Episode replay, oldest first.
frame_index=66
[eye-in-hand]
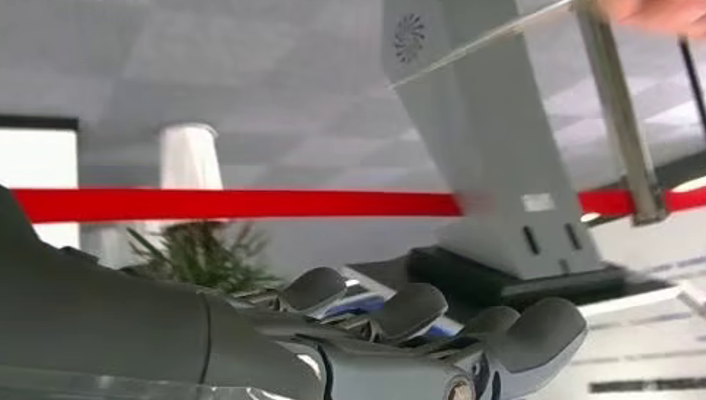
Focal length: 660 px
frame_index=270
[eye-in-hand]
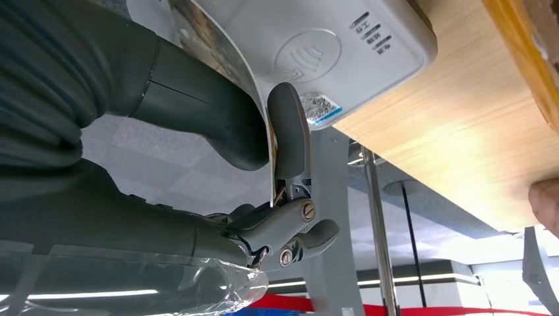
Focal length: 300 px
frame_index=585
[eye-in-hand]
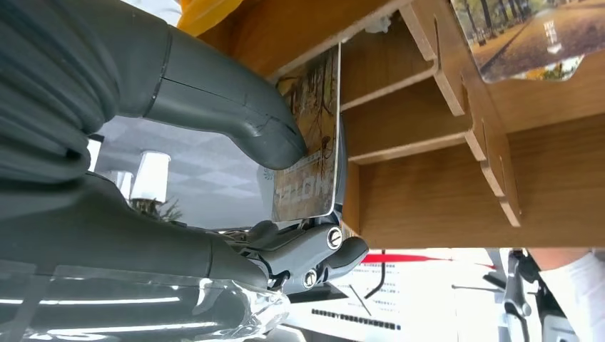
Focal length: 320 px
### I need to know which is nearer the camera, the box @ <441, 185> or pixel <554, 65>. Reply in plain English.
Of the box @ <441, 185> and pixel <554, 65>, the one in front from the camera's view is pixel <554, 65>.

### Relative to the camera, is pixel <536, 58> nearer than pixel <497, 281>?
yes

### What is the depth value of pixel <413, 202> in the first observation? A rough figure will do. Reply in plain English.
The distance between the lens and pixel <413, 202> in the first observation is 101 cm.

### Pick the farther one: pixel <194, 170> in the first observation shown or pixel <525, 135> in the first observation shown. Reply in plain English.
As for pixel <194, 170> in the first observation shown and pixel <525, 135> in the first observation shown, the farther away is pixel <194, 170> in the first observation shown.

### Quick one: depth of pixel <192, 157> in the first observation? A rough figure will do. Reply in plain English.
From where the picture was taken, pixel <192, 157> in the first observation is about 285 cm away.

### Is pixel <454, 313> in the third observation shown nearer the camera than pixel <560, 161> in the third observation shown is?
no

